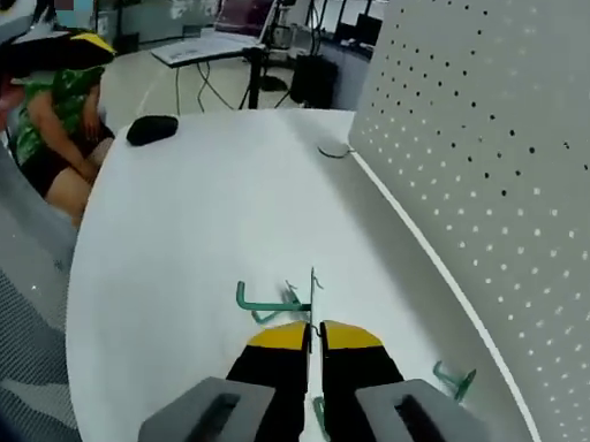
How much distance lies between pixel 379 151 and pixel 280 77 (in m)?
3.462

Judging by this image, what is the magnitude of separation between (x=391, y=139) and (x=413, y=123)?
0.048 metres

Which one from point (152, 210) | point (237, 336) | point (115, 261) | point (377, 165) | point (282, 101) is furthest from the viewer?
point (282, 101)

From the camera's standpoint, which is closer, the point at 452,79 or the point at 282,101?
the point at 452,79

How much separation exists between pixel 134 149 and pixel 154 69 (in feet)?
14.323

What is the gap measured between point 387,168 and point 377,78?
137mm

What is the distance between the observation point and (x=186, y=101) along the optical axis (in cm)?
225.5

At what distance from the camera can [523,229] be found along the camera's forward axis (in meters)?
0.147

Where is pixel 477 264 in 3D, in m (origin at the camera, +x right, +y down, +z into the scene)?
(0.192, 0.049, 0.203)

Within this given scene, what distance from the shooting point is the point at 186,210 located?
267 mm

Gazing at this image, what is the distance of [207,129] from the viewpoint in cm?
39.7

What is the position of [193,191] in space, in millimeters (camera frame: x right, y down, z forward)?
(-130, -36, 289)

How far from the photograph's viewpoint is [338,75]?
211.2 centimetres

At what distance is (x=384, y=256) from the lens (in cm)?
26.2

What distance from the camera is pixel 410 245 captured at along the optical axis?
0.277m

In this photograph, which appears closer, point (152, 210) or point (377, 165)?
point (152, 210)

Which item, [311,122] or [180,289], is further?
[311,122]

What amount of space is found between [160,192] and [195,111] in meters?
2.258

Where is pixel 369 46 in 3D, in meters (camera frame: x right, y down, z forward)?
(0.777, -1.910, 2.072)

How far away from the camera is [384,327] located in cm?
20.3

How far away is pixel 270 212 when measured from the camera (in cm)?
28.5

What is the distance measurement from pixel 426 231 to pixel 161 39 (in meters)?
6.430

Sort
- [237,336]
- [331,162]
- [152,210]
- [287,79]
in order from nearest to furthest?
[237,336], [152,210], [331,162], [287,79]
